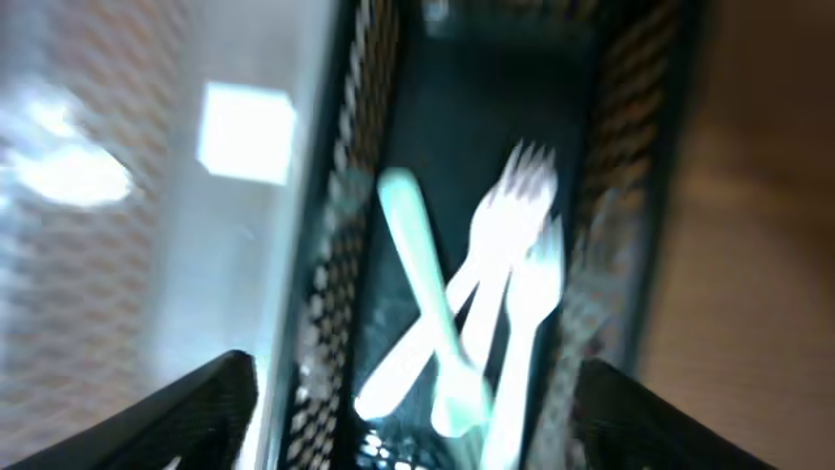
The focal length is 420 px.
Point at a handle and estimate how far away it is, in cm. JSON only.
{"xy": [401, 201], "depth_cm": 23.6}
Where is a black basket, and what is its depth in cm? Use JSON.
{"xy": [465, 76], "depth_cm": 23.6}
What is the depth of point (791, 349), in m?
0.226
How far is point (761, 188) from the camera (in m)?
0.227
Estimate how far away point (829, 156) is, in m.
0.223
